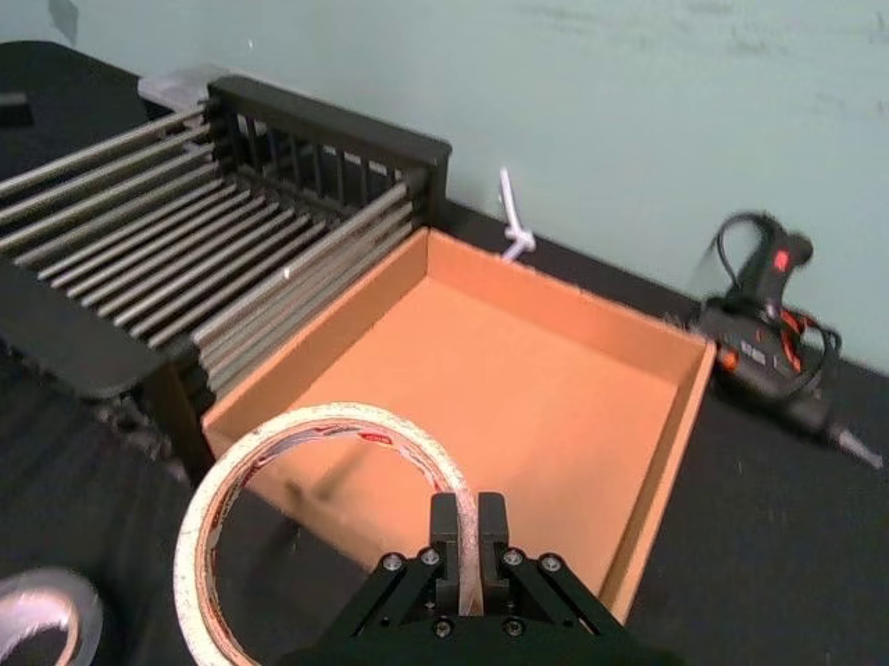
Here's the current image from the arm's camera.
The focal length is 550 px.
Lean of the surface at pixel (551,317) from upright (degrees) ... 3
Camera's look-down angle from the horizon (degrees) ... 43
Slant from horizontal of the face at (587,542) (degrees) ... 2
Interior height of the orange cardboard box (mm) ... 38
